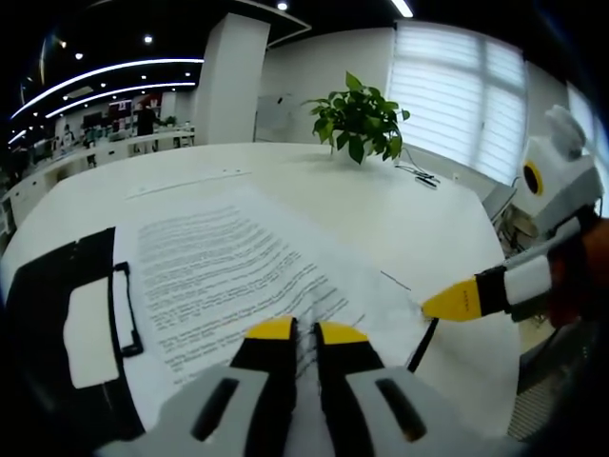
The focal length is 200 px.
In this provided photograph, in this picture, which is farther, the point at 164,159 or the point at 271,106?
the point at 271,106

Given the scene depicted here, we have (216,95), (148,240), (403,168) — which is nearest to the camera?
(148,240)

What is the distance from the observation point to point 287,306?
0.13 m

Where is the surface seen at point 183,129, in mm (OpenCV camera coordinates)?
(-2974, -2362, 3718)

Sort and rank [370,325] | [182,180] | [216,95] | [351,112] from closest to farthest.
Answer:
1. [370,325]
2. [182,180]
3. [351,112]
4. [216,95]

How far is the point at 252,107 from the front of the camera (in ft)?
8.01

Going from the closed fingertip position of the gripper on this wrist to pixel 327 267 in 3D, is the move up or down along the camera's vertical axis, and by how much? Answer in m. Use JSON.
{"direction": "up", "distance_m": 0.025}

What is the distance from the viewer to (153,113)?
2.69 meters

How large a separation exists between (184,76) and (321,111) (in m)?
6.68

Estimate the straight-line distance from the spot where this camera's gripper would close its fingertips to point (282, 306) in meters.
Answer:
0.03

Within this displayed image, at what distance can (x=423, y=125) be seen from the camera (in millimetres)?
1740

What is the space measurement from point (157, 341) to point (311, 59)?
11.823 feet

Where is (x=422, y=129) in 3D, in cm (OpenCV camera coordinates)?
(128.7, -109.9, 177.6)

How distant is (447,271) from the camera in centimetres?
20.5

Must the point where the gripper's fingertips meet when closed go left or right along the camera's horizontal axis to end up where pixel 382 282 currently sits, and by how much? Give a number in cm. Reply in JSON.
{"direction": "right", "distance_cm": 6.2}

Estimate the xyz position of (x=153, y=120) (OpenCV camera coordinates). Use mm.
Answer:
(-3244, -2282, 2836)

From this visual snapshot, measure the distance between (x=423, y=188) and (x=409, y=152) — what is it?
5.415 ft

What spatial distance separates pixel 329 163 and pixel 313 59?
2953 mm

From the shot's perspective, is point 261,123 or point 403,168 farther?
point 261,123

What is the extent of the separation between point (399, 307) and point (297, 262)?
0.09m

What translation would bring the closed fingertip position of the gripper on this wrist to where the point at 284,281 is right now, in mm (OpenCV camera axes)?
(-20, -18, 35)

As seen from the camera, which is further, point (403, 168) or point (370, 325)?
point (403, 168)

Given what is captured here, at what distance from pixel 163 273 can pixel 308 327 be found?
0.399 feet

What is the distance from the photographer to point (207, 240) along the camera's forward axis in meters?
0.18

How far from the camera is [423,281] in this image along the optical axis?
7.31 inches

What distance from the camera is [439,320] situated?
138 millimetres

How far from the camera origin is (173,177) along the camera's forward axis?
1.200ft
